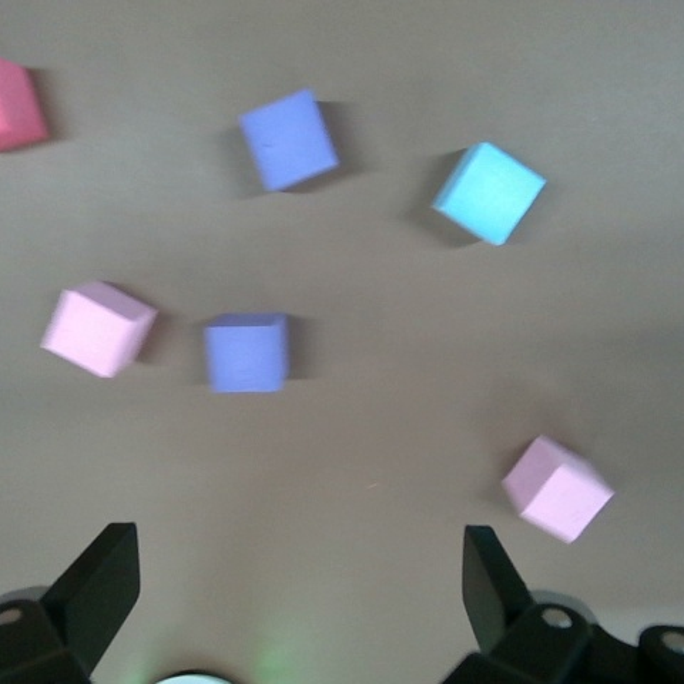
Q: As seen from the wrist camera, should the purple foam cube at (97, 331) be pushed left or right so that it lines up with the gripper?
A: Right
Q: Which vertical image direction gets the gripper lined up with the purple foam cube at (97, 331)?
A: Up
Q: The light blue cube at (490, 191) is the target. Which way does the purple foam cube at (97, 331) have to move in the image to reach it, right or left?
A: Right
